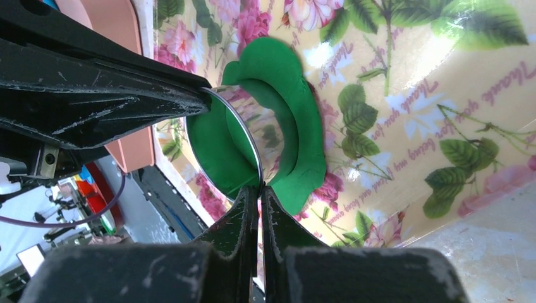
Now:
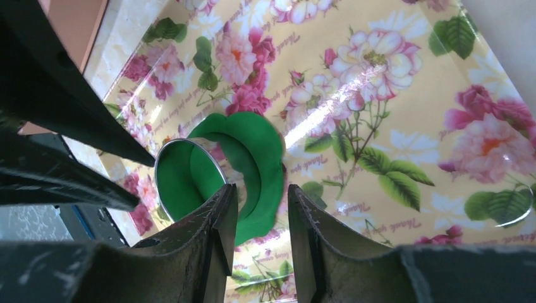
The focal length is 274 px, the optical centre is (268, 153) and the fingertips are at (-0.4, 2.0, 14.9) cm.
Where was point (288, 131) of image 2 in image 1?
[298, 37]
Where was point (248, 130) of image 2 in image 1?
[260, 62]
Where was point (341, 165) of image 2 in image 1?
[372, 40]
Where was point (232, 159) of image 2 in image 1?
[257, 96]
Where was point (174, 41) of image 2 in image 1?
[179, 15]
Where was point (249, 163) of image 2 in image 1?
[276, 101]
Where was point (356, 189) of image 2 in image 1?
[405, 64]
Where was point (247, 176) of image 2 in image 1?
[278, 114]
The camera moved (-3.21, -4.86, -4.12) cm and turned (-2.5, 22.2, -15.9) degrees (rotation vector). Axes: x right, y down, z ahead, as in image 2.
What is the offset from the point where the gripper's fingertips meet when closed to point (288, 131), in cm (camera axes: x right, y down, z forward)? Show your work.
Match in image 1: (298, 37)
Lens distortion: small
Without the rotation = (298, 37) rotated by (2.5, -22.2, 15.9) degrees = (225, 19)
Shift in y = 19 - 131 = -112 px
Pixels from centre = 19 - 153 = -134 px
Depth = (focal length * move down - pixels from centre * move ahead) / shift = (274 * (-4.86) - (-134) * (-4.12)) / (-112) = (-1331.64 - 552.08) / (-112) = -1883.72 / (-112) = 16.8 cm
Right of the camera = (x - centre x) * depth / focal length = (288 - 268) * 16.8 / 274 = 1.2 cm
Down from the camera = (y - centre y) * depth / focal length = (131 - 153) * 16.8 / 274 = -1.3 cm
From the fingertips = (right, down, depth) - fingertips = (1.2, -1.3, 16.8) - (-0.4, 2.0, 14.9) = (1.6, -3.3, 1.9) cm
Would closing now pinch that exact spot? no
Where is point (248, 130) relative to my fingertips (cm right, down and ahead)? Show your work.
Match in image 1: (260, 62)
Lens distortion: small
Without the rotation = (260, 62) rotated by (2.5, -22.2, 15.9) degrees = (178, 27)
Shift in y = 27 - 130 = -103 px
Pixels from centre = 27 - 153 = -126 px
Depth = (focal length * move down - pixels from centre * move ahead) / shift = (274 * (-4.86) - (-126) * (-4.12)) / (-103) = (-1331.64 - 519.12) / (-103) = -1850.76 / (-103) = 18.0 cm
Right of the camera = (x - centre x) * depth / focal length = (248 - 268) * 18.0 / 274 = -1.3 cm
Down from the camera = (y - centre y) * depth / focal length = (130 - 153) * 18.0 / 274 = -1.5 cm
From the fingertips = (right, down, depth) - fingertips = (-1.3, -1.5, 18.0) - (-0.4, 2.0, 14.9) = (-0.9, -3.5, 3.1) cm
Would closing now pinch that exact spot? no
